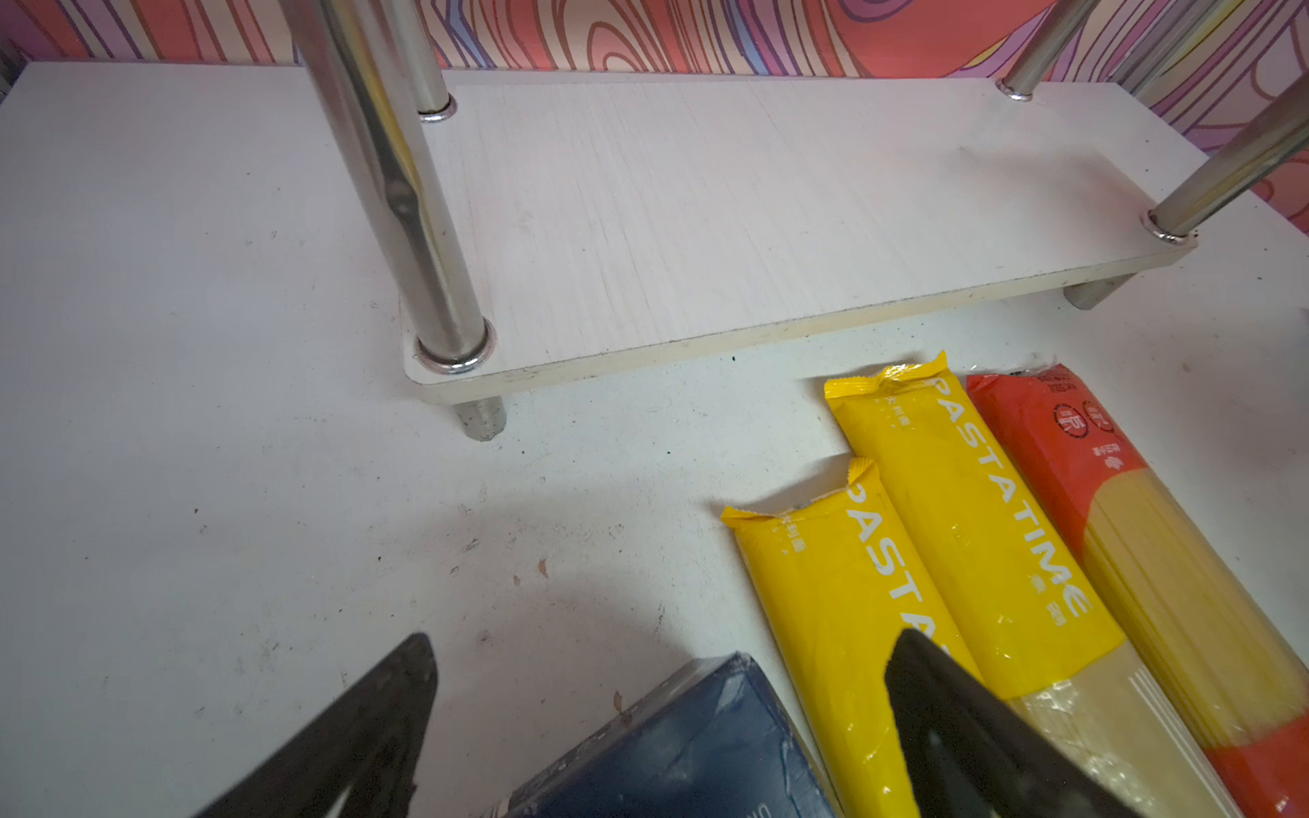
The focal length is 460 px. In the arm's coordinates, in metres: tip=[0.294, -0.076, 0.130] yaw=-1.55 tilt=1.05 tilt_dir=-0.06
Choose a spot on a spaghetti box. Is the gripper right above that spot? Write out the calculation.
Spaghetti box: at (702, 751)
Where the gripper would land: (613, 695)
Error right in the picture ≈ 0.020 m
Error up in the picture ≈ -0.015 m
Picture right, in the arm's axes = (cos(yaw), sin(yaw)) = (cos(-1.55), sin(-1.55)) = (0.021, -1.000)
Picture up, in the arm's axes = (-sin(yaw), cos(yaw)) = (1.000, 0.021)
Move = error right × picture right + error up × picture up = 0.020 × (0.021, -1.000) + (-0.015) × (1.000, 0.021) = (-0.015, -0.020) m
Target = tip + move = (0.294, -0.076) + (-0.015, -0.020) = (0.279, -0.096) m
Length of the move = √((-0.015)² + (-0.020)²) = 0.025 m
Lined up (within 0.02 m)? 0.025 ≥ 0.02, so no
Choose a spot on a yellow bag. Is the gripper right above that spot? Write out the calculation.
Yellow bag: at (843, 583)
Where the gripper would land: (613, 695)
Error right in the picture ≈ 0.098 m
Error up in the picture ≈ 0.039 m
Picture right, in the arm's axes = (cos(yaw), sin(yaw)) = (cos(-1.55), sin(-1.55)) = (0.021, -1.000)
Picture up, in the arm's axes = (-sin(yaw), cos(yaw)) = (1.000, 0.021)
Move = error right × picture right + error up × picture up = 0.098 × (0.021, -1.000) + 0.039 × (1.000, 0.021) = (0.041, -0.097) m
Target = tip + move = (0.294, -0.076) + (0.041, -0.097) = (0.335, -0.173) m
Length of the move = √(0.041² + (-0.097)²) = 0.105 m
Lined up (within 0.02 m)? 0.105 ≥ 0.02, so no
